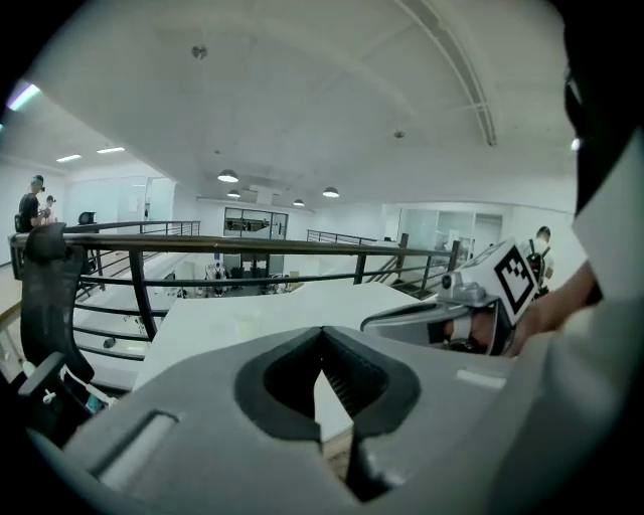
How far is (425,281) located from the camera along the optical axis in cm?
194.4

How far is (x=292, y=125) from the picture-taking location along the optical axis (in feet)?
9.157

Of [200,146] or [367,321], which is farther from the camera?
[200,146]

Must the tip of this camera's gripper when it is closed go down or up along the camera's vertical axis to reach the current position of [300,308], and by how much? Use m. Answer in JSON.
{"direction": "down", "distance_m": 0.180}

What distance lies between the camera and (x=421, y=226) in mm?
4951

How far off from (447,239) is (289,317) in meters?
5.981

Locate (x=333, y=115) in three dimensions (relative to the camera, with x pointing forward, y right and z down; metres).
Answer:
(2.475, 0.244, -2.931)

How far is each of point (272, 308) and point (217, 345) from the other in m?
0.282

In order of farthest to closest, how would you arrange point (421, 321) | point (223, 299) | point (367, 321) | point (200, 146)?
point (200, 146) > point (223, 299) > point (367, 321) > point (421, 321)

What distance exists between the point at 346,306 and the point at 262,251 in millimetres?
515

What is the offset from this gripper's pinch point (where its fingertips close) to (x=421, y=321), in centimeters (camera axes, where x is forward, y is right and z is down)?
(1.3, 8.6, 0.9)

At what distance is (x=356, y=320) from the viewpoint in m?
0.591

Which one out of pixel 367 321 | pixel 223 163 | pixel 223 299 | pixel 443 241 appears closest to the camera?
pixel 367 321

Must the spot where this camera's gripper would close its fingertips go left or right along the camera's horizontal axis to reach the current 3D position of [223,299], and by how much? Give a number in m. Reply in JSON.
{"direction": "left", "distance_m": 0.450}

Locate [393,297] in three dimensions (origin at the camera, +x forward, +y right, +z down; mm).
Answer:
(877, 449, 257)

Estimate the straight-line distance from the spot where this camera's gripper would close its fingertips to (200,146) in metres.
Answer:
4.932

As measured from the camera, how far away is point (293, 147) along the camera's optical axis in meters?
3.644

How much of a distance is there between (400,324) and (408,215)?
20.233 ft

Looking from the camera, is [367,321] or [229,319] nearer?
[367,321]

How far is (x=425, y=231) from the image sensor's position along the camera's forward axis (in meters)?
4.880

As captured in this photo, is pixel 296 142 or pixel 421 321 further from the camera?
pixel 296 142

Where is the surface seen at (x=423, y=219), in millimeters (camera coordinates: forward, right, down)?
(4890, 3707, -1334)

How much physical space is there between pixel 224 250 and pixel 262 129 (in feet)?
12.256

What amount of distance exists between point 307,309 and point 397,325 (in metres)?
0.560

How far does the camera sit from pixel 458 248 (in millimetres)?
2709

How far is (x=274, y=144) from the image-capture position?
135.47 inches

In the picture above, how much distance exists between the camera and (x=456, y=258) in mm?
2720
